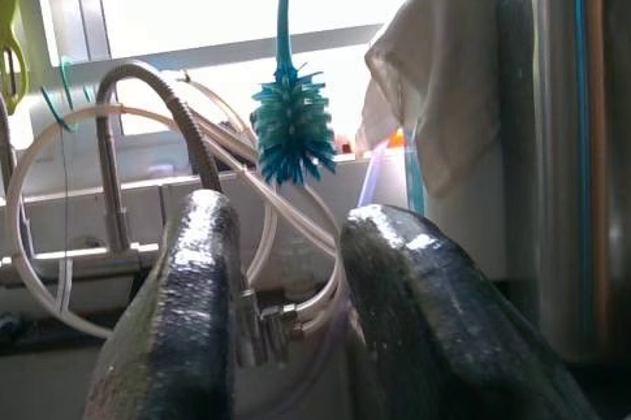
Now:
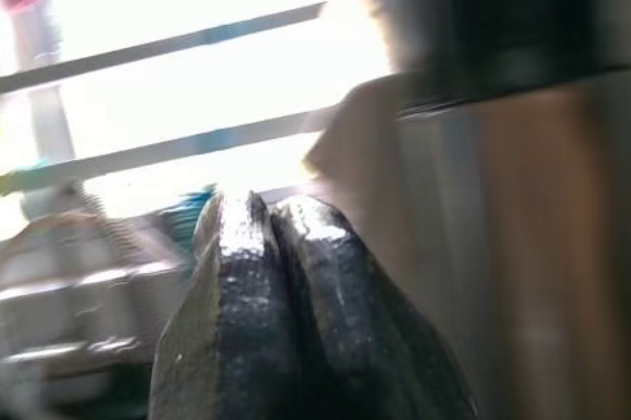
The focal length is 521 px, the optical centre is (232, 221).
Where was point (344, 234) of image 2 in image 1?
on the gripper
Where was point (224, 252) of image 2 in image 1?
on the gripper
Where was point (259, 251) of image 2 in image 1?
on the gripper
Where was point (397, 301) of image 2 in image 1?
on the gripper
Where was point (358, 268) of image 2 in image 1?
on the gripper
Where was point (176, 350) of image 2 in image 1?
on the gripper
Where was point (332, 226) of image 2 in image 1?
on the gripper
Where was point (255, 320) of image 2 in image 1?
on the gripper
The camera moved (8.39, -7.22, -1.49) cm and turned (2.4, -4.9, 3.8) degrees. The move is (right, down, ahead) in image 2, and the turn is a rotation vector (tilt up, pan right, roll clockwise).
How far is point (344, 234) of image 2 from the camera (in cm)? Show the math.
In image 1: it moves with the camera, so can't triangulate
Depth ≈ 7.3 cm
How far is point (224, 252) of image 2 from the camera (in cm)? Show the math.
In image 1: it moves with the camera, so can't triangulate
Depth ≈ 6.9 cm
